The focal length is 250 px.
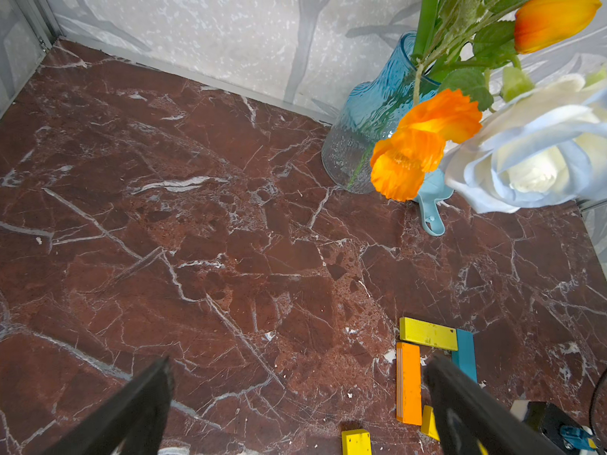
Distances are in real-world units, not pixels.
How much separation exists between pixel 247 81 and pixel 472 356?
56.3 cm

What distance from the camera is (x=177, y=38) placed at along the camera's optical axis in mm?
408

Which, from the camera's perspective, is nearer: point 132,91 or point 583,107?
point 583,107

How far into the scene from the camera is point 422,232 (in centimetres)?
45.7

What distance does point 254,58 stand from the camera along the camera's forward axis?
43.0cm

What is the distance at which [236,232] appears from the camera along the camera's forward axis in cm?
35.3

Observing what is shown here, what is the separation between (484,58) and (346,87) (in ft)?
0.873

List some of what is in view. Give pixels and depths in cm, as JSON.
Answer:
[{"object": "blue bar", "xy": [465, 355], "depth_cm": 37.8}]

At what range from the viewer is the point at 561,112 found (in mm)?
113

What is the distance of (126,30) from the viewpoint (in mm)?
401

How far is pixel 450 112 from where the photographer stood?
0.454ft

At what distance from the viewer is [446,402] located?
3.24 inches

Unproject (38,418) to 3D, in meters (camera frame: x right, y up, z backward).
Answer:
(-0.246, -0.166, -0.232)

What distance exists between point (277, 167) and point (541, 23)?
31.6 centimetres

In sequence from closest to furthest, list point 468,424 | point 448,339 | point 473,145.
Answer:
point 468,424 < point 473,145 < point 448,339

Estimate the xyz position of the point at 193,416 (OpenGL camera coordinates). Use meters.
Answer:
(-0.116, -0.187, -0.268)

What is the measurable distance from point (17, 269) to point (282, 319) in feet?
0.963

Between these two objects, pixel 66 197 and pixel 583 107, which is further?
pixel 66 197
